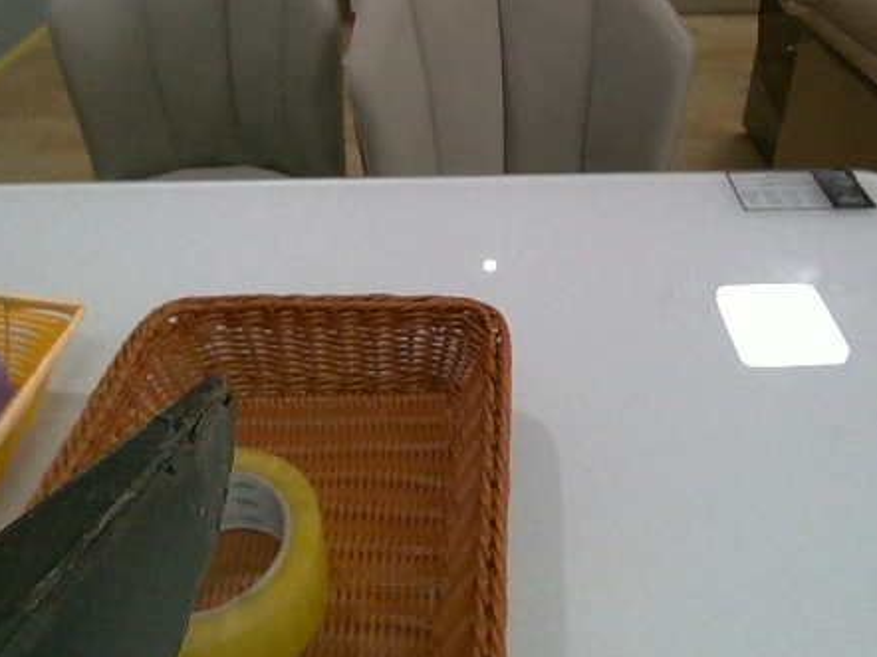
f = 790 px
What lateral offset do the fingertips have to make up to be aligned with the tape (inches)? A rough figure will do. left: 5 inches
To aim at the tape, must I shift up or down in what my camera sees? down
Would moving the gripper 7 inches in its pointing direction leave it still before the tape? no
